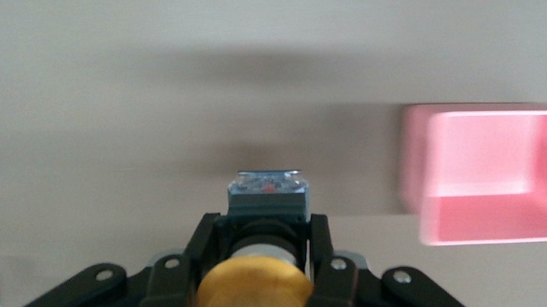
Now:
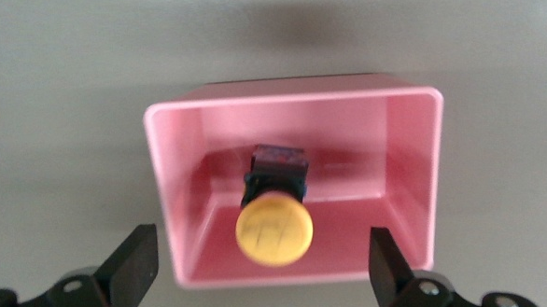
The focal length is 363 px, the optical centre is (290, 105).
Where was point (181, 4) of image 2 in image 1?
[408, 44]
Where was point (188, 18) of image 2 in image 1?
[411, 54]
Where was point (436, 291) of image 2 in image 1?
on the gripper
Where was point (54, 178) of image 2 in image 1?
[287, 170]
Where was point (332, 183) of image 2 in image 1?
[492, 181]
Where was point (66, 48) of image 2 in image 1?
[320, 71]
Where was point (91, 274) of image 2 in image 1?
on the gripper
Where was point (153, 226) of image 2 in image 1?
on the gripper
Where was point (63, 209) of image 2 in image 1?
hidden
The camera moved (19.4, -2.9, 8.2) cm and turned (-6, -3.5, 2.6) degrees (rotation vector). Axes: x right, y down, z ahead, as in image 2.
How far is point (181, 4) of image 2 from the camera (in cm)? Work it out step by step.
Same point in image 1: (408, 44)
Lens distortion: small
Without the rotation = (408, 44) rotated by (6, 3.5, -2.6) degrees = (432, -4)
Disparity in x = 432 − 181 = 251 px
Pixels from centre = 432 − 290 = 142 px
Depth = (focal length × move right − pixels from centre × move ahead) ÷ disparity = (363 × 19.4 − 142 × 8.2) ÷ 251 = (7042.2 − 1164.4) ÷ 251 = 5877.8 ÷ 251 = 23.4 cm
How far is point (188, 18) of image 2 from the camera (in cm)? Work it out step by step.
Same point in image 1: (411, 54)
Lens distortion: small
Without the rotation = (411, 54) rotated by (6, 3.5, -2.6) degrees = (436, 7)
Disparity in x = 436 − 188 = 248 px
Pixels from centre = 436 − 290 = 146 px
Depth = (focal length × move right − pixels from centre × move ahead) ÷ disparity = (363 × 19.4 − 146 × 8.2) ÷ 248 = (7042.2 − 1197.2) ÷ 248 = 5845 ÷ 248 = 23.6 cm
